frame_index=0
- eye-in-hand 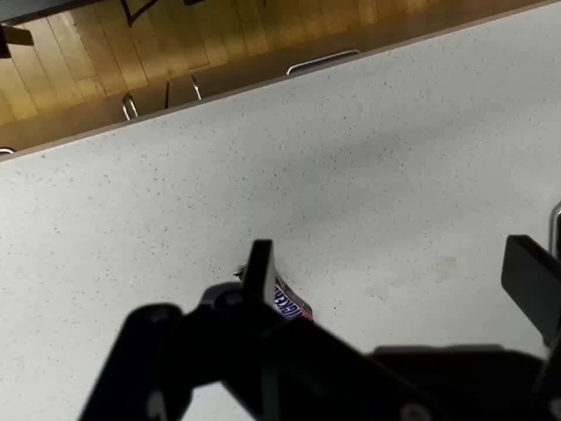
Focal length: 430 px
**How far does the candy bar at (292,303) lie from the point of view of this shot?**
19.7 inches

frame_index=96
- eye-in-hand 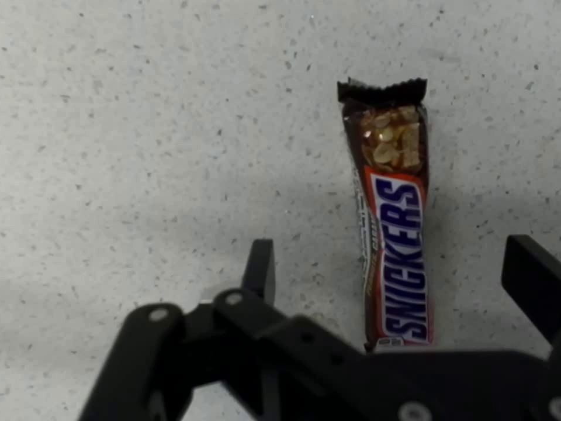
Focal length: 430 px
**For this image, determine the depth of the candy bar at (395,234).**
6.5 inches

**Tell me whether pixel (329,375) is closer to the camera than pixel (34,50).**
yes

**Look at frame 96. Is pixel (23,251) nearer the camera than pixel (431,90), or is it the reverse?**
pixel (431,90)

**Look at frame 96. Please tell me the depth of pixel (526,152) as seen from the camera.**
7.0 inches

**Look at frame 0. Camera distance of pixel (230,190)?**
18.0 inches

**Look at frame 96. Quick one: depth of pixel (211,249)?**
7.9 inches

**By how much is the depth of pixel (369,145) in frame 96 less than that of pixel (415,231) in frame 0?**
14.7 inches

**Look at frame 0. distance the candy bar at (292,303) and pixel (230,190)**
6.0 inches

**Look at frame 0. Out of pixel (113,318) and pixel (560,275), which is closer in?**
pixel (560,275)

